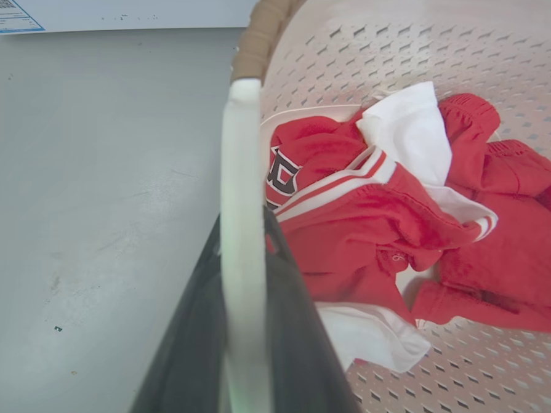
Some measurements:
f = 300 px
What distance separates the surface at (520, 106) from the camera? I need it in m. 0.273 m
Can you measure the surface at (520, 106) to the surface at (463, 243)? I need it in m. 0.150 m
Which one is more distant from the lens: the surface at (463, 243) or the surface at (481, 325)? the surface at (481, 325)
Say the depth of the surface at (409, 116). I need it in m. 0.251 m
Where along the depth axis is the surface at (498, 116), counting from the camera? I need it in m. 0.265 m
